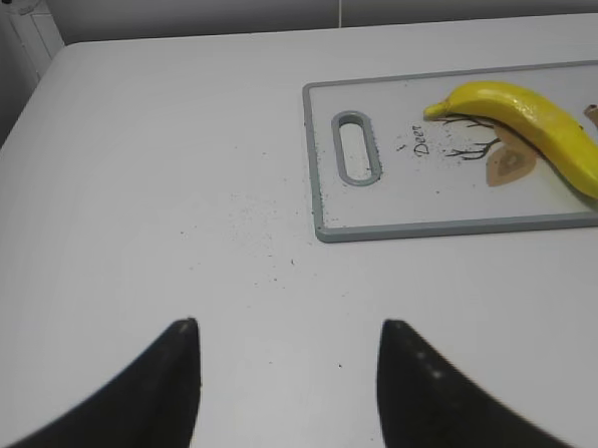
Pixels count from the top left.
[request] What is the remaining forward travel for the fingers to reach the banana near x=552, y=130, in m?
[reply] 0.350 metres
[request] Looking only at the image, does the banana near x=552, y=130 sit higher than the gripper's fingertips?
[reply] yes
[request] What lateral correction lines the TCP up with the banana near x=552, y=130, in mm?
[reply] 241 millimetres to the right
